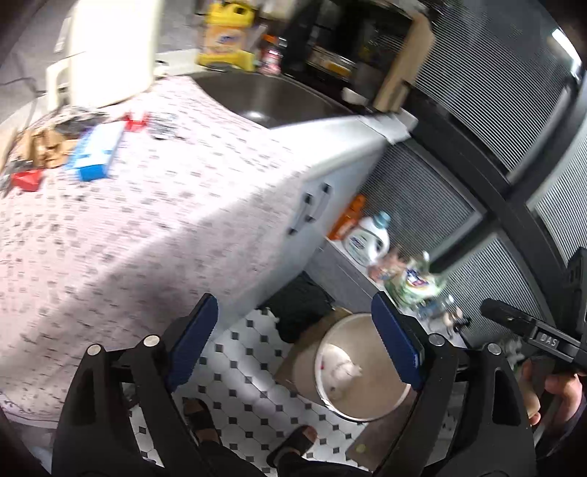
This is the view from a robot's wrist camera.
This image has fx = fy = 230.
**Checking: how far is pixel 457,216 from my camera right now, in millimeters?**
656 millimeters

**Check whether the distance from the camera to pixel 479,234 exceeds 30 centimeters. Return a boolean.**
True

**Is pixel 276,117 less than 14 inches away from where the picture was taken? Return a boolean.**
False

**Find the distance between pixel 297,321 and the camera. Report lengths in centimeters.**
106.2 centimeters

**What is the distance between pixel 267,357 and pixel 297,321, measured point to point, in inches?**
9.3 inches

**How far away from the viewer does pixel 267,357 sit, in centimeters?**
95.0 centimeters

